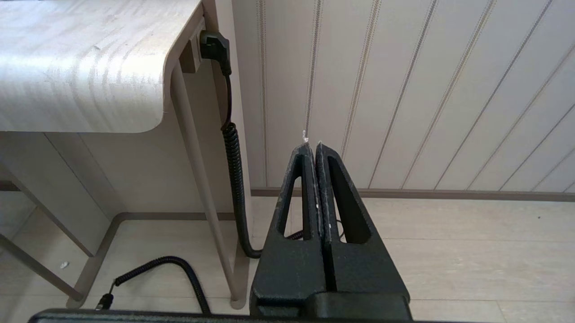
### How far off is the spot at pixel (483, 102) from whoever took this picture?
Estimated at 32.8 inches.

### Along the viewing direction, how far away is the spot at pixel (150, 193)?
Depth: 37.2 inches.

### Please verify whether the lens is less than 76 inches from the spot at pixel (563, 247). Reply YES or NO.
YES

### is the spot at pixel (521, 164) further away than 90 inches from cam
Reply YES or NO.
NO

